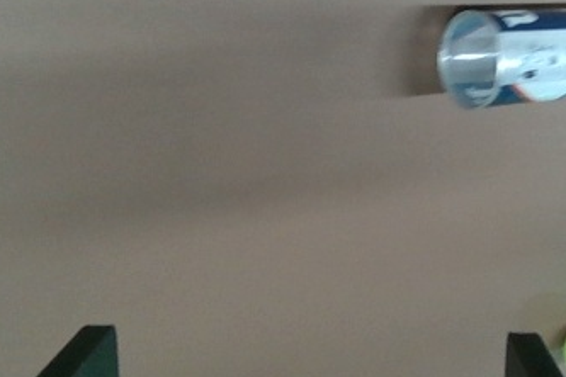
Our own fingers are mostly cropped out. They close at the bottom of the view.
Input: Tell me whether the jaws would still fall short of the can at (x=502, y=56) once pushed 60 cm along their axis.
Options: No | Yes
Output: No
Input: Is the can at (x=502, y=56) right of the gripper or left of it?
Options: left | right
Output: right
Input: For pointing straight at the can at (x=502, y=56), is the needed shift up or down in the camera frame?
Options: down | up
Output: up
